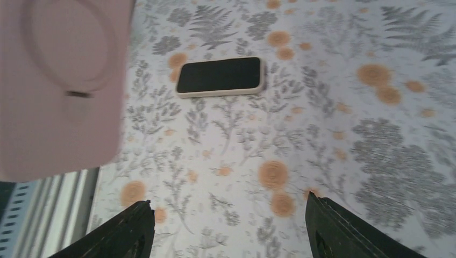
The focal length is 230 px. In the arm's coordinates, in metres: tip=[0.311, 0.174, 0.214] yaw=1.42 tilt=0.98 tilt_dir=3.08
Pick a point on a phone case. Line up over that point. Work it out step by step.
Phone case: at (240, 91)
Going straight down, the gripper lands at: (258, 247)
Gap right in the picture ≈ -0.018 m
Gap up in the picture ≈ 0.226 m
Picture right, in the arm's axes = (cos(yaw), sin(yaw)) = (cos(1.42), sin(1.42)) = (0.150, 0.989)
Picture up, in the arm's axes = (-sin(yaw), cos(yaw)) = (-0.989, 0.150)
Move = gap right × picture right + gap up × picture up = -0.018 × (0.150, 0.989) + 0.226 × (-0.989, 0.150) = (-0.226, 0.016) m
Goal = tip + move = (0.311, 0.174) + (-0.226, 0.016) = (0.085, 0.190) m
Distance to move = √((-0.226)² + 0.016²) = 0.227 m
Already lined up (within 0.02 m)? 0.227 ≥ 0.02, so no
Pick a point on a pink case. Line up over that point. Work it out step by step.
Pink case: at (64, 41)
Going straight down, the gripper lands at: (258, 247)
Gap right in the picture ≈ -0.084 m
Gap up in the picture ≈ 0.080 m
Picture right, in the arm's axes = (cos(yaw), sin(yaw)) = (cos(1.42), sin(1.42)) = (0.150, 0.989)
Picture up, in the arm's axes = (-sin(yaw), cos(yaw)) = (-0.989, 0.150)
Move = gap right × picture right + gap up × picture up = -0.084 × (0.150, 0.989) + 0.080 × (-0.989, 0.150) = (-0.092, -0.071) m
Goal = tip + move = (0.311, 0.174) + (-0.092, -0.071) = (0.219, 0.103) m
Distance to move = √((-0.092)² + (-0.071)²) = 0.116 m
Already lined up (within 0.02 m)? 0.116 ≥ 0.02, so no
